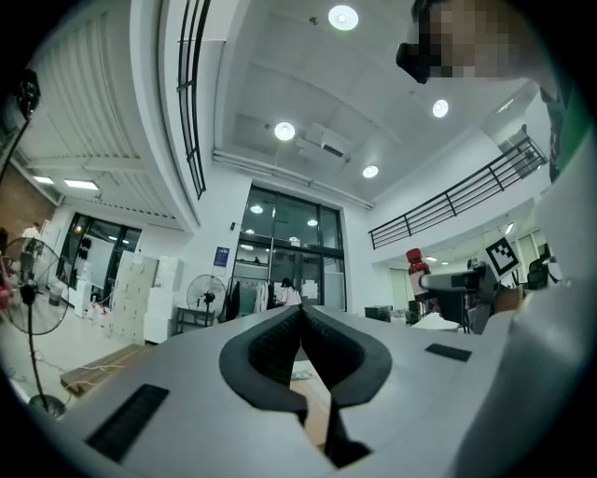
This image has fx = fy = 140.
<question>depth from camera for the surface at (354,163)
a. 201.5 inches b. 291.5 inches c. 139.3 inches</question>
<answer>a.</answer>
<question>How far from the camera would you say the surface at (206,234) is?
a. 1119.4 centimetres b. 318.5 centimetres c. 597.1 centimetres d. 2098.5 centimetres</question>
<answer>b.</answer>
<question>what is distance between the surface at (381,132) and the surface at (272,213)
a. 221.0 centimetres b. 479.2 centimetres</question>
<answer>b.</answer>
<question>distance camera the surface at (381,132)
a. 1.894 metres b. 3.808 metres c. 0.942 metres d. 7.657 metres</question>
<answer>b.</answer>
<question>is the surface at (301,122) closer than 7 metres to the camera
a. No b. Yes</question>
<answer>b.</answer>
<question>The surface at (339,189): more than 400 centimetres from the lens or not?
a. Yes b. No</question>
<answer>a.</answer>
